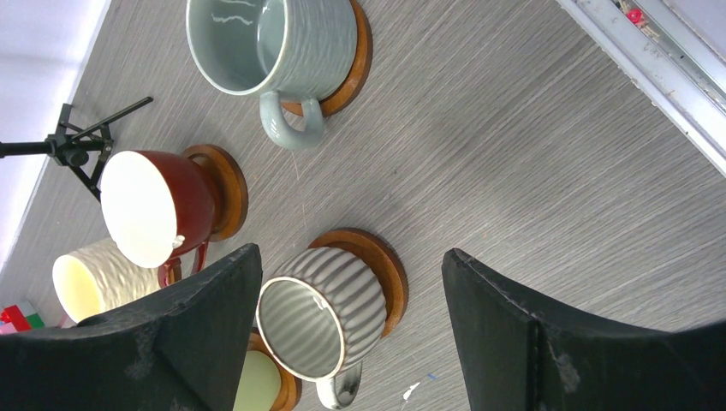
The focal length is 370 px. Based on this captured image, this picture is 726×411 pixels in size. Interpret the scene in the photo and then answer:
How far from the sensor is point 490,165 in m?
0.277

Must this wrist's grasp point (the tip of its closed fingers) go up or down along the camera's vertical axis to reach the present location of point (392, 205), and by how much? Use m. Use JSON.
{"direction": "up", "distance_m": 0.022}

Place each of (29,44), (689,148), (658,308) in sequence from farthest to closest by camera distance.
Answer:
(29,44), (658,308), (689,148)

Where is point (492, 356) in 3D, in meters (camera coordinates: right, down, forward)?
(0.035, 0.038, 0.096)

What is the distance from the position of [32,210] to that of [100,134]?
0.303 m

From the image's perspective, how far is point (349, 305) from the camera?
270 millimetres

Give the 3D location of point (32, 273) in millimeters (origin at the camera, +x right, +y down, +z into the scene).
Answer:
(-608, 119, 684)

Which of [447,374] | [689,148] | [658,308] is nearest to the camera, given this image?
[689,148]

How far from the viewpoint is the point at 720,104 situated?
8.35 inches

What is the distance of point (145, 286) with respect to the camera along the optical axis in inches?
17.37

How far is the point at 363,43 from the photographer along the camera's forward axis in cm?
29.4

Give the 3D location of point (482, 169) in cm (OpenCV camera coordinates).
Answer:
(9.4, -3.1, 28.0)

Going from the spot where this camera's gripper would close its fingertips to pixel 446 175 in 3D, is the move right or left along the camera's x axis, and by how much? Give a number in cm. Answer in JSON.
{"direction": "right", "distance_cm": 7.3}

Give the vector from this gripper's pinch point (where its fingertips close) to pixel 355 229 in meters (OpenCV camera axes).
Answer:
(0.001, 0.000, 0.190)

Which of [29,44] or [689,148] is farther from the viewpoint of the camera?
[29,44]

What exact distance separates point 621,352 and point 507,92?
0.246 m

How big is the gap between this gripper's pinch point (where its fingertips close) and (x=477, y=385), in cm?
6.5

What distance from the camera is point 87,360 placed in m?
0.054

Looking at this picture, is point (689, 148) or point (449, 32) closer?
point (689, 148)

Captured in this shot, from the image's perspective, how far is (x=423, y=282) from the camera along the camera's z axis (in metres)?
0.320

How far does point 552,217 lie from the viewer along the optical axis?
0.864 ft

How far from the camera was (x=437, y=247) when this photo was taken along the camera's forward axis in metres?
0.308

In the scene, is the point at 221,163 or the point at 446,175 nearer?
the point at 446,175

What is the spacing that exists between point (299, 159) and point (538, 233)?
0.217m

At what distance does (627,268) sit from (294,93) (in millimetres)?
263

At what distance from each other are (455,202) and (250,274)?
0.199 meters

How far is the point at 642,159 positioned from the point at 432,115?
14.1 cm
